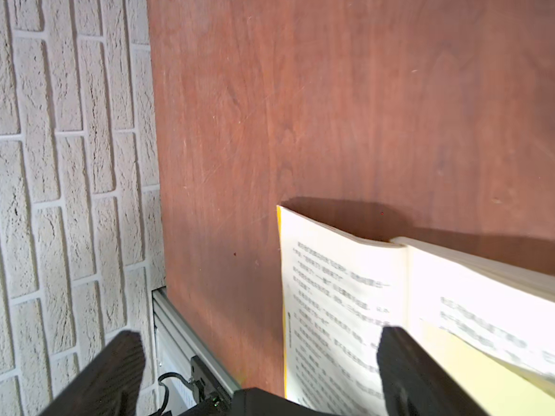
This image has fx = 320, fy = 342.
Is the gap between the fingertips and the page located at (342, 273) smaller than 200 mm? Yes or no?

Yes.

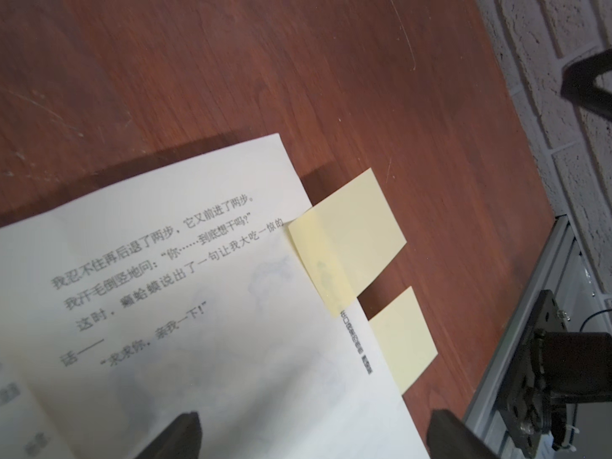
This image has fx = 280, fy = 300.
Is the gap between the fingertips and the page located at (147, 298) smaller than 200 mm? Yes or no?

Yes.

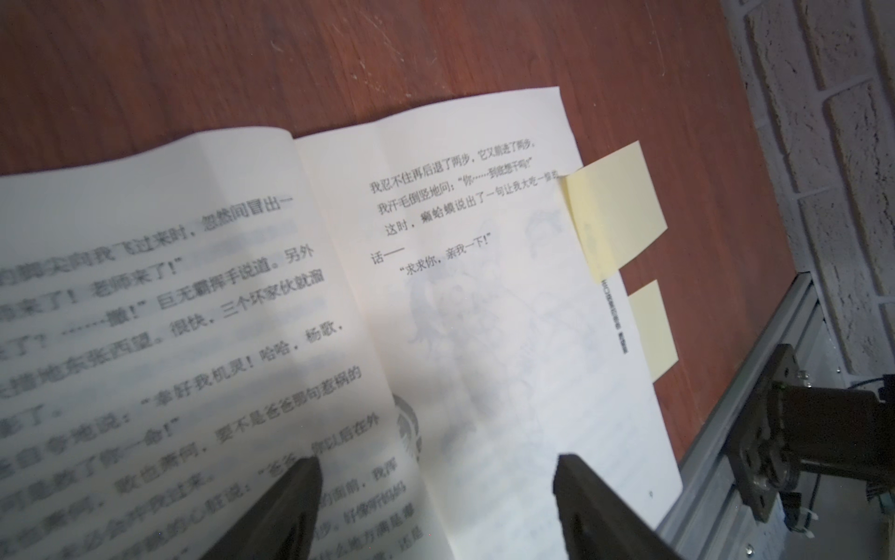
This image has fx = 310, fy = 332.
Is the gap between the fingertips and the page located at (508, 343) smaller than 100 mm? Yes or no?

Yes.

